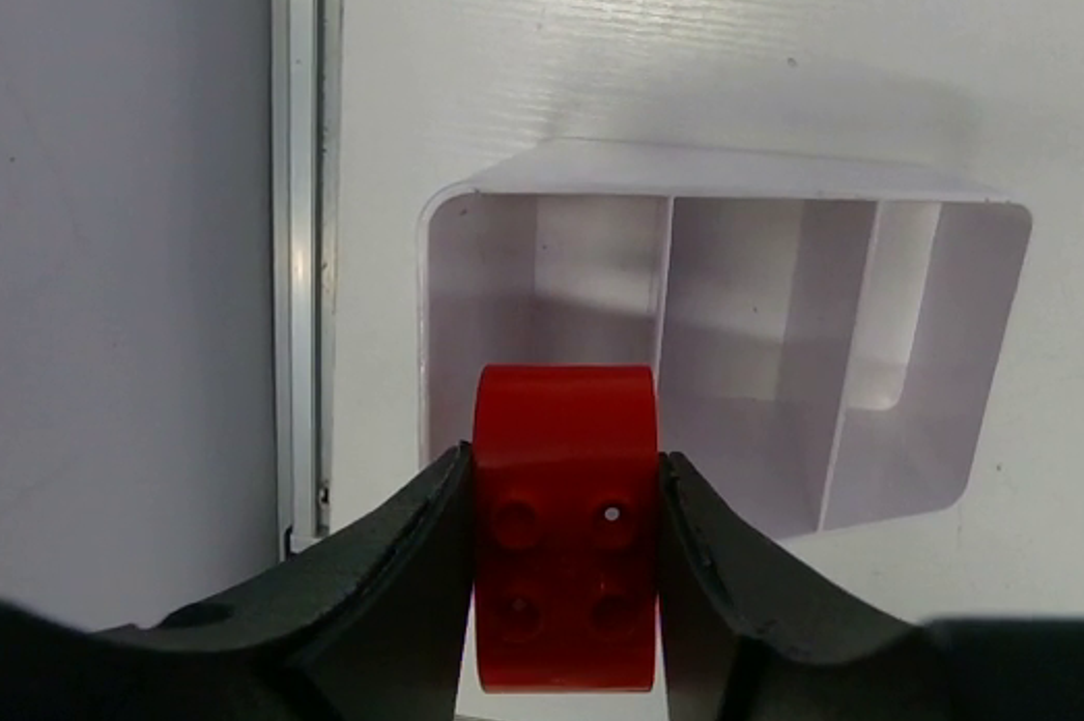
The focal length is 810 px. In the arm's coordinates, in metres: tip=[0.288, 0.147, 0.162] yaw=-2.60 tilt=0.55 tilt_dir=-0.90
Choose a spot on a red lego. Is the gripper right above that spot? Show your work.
Red lego: pixel (566, 529)
Spot straight below the gripper: (565, 464)
Gap right in the picture: about 0.002 m
Gap up in the picture: about -0.007 m
Picture right, in the arm's axes = (cos(yaw), sin(yaw)) = (cos(-2.60), sin(-2.60)) = (-0.857, -0.516)
Picture up, in the arm's axes = (-sin(yaw), cos(yaw)) = (0.516, -0.857)
Move = gap right * picture right + gap up * picture up = 0.002 * (-0.857, -0.516) + (-0.007) * (0.516, -0.857) = (-0.005, 0.005) m
Goal = tip + move = (0.288, 0.147) + (-0.005, 0.005) = (0.283, 0.152) m
Length of the move = sqrt((-0.005)^2 + 0.005^2) = 0.007 m
Lined up (within 0.02 m)? 0.007 < 0.02, so yes
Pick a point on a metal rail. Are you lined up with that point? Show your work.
Metal rail: pixel (299, 177)
Spot straight below the gripper: (565, 464)
Gap right in the picture: about -0.122 m
Gap up in the picture: about 0.032 m
Picture right, in the arm's axes = (cos(yaw), sin(yaw)) = (cos(-2.60), sin(-2.60)) = (-0.857, -0.516)
Picture up, in the arm's axes = (-sin(yaw), cos(yaw)) = (0.516, -0.857)
Move = gap right * picture right + gap up * picture up = -0.122 * (-0.857, -0.516) + 0.032 * (0.516, -0.857) = (0.121, 0.036) m
Goal = tip + move = (0.288, 0.147) + (0.121, 0.036) = (0.409, 0.183) m
Length of the move = sqrt(0.121^2 + 0.036^2) = 0.126 m
Lined up (within 0.02 m)? 0.126 >= 0.02, so no
